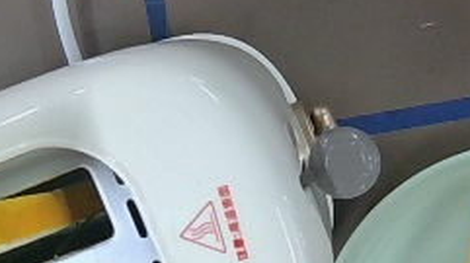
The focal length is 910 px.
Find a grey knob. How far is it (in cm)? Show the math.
Position in the image: (346, 160)
Endpoints: (307, 162), (379, 162)
Span in pixels = 379 - 307 = 72 px
Physical span: about 2.4 cm
Depth = focal length * physical span / span in pixels = 910 * 2.4 / 72 = 30.3 cm
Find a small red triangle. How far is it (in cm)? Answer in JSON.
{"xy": [201, 228], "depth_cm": 28.8}
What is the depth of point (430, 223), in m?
0.435
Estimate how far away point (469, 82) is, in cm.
42.9
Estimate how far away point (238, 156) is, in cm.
28.3
